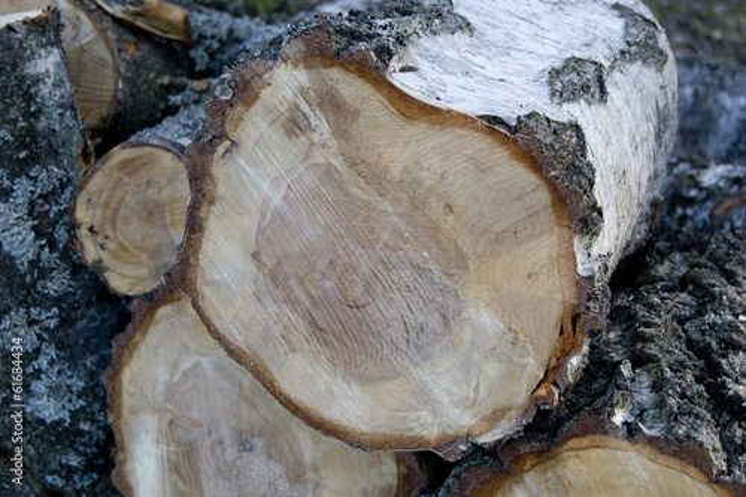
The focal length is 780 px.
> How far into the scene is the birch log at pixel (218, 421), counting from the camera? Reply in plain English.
In this image, the depth of the birch log at pixel (218, 421) is roughly 554 mm.
